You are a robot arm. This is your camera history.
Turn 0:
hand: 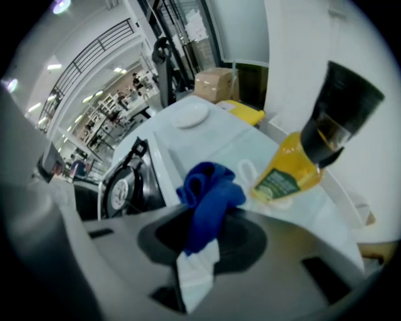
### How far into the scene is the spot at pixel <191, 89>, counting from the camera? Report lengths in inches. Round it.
about 97 inches

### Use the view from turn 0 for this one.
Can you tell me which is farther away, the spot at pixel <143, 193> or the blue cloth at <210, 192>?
the spot at pixel <143, 193>

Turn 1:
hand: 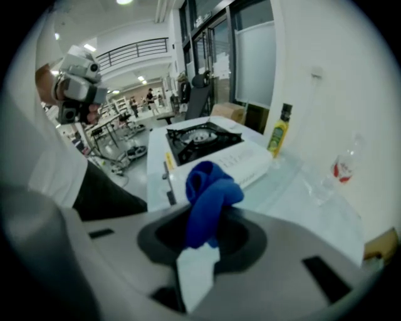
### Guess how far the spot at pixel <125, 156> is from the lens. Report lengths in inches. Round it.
about 61 inches

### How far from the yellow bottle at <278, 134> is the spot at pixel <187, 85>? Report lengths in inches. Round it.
about 115 inches

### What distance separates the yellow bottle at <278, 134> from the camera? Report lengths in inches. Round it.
about 11 inches

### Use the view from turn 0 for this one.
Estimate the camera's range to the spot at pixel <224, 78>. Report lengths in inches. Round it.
about 30 inches

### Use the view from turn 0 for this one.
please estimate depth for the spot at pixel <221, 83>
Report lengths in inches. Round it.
about 31 inches

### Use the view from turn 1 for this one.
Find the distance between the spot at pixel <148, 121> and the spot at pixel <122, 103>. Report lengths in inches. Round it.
about 99 inches

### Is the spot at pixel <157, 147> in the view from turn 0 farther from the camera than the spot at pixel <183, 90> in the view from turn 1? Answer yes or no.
no

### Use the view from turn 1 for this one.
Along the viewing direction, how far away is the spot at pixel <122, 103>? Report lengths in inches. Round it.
about 150 inches

